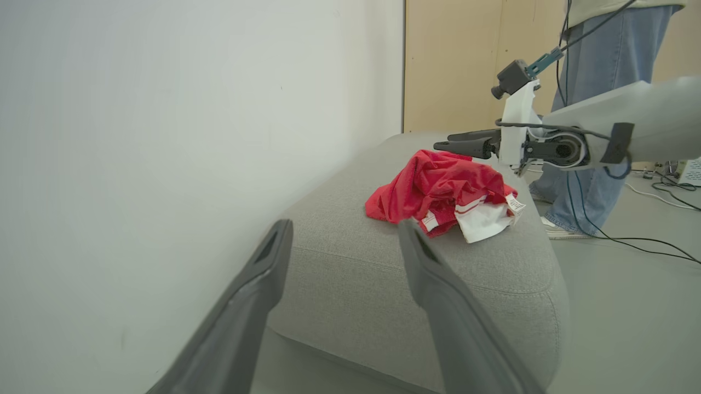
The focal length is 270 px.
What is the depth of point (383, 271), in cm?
46.0
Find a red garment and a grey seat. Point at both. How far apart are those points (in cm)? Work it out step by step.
Red garment: at (441, 181), depth ≈ 45.1 cm
Grey seat: at (346, 311), depth ≈ 49.4 cm
Offset across the image ≈ 28.8 cm
Depth offset = 49.4 − 45.1 = 4.3 cm
Total distance = √(offset across the image² + depth offset²) = √(28.8² + 4.3²) = 29.1 cm
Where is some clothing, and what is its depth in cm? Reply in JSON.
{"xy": [609, 61], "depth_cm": 79.2}
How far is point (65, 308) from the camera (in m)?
0.438
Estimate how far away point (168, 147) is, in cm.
56.6
